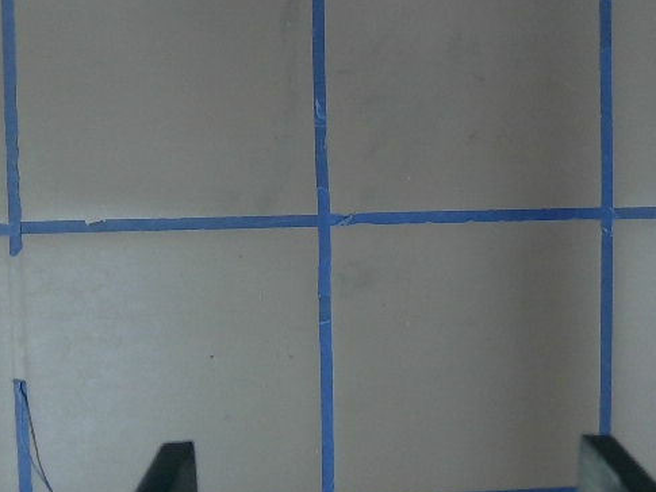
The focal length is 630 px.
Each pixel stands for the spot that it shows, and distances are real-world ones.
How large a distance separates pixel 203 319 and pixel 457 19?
32.1 cm

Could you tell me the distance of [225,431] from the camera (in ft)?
1.719

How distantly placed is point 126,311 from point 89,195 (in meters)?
0.098

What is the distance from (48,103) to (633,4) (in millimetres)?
483

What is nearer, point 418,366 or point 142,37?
point 142,37

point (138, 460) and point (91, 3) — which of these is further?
point (138, 460)

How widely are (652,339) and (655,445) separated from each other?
3.67 inches

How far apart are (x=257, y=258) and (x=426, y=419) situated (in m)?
0.196

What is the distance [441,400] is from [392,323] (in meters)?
0.078

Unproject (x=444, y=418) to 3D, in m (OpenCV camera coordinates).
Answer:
(0.098, 0.145, 0.531)

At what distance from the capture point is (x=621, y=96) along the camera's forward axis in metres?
0.512

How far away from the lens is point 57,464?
0.520 metres

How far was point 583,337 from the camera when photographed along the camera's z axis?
530mm

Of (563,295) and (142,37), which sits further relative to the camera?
(563,295)

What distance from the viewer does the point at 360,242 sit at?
0.514 meters

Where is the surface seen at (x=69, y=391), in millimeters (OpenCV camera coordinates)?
(-209, 117, 515)

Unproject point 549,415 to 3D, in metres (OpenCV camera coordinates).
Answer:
(0.189, 0.145, 0.535)

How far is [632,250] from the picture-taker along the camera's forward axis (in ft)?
1.722

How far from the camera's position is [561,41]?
506mm

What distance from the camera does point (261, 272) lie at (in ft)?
1.684

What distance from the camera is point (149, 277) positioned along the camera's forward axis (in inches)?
20.07
